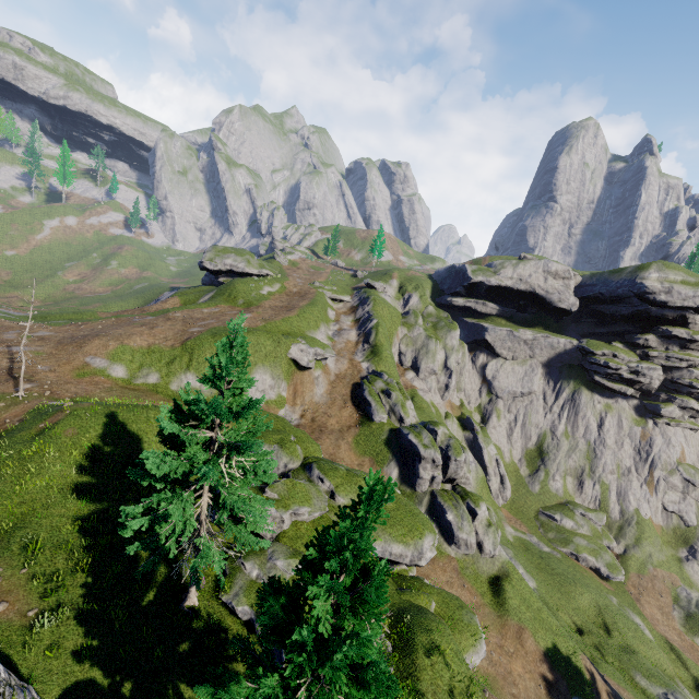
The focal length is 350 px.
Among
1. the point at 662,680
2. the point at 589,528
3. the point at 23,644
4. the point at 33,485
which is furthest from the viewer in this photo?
the point at 589,528

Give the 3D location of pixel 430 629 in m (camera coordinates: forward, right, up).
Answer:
(15.97, 3.72, -12.80)

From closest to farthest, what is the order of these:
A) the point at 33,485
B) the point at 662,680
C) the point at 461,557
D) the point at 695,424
the point at 33,485, the point at 461,557, the point at 662,680, the point at 695,424

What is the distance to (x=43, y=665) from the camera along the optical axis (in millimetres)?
11602

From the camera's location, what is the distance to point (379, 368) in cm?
4678

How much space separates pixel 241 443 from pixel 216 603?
8.49 m

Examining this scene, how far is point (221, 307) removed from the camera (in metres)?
49.2

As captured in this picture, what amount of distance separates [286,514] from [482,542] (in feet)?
67.8

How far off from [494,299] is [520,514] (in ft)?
124

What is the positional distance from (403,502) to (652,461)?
5739cm

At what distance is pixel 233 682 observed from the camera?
25.4 feet

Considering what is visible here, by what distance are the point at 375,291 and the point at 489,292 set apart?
22007 millimetres

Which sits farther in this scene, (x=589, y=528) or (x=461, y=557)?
(x=589, y=528)

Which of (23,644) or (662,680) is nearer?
(23,644)

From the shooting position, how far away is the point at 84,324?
4091 cm

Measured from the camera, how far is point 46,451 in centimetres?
1952

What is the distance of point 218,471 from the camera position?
13062 millimetres

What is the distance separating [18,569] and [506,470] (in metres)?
60.3

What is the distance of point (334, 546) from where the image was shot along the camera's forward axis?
21.2ft

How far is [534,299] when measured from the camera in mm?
64312

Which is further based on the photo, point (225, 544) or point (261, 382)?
point (261, 382)

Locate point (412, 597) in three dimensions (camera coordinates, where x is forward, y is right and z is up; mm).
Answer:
(18656, 3352, -13263)

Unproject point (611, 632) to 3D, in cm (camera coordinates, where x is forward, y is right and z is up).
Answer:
(3778, 2828, -3064)
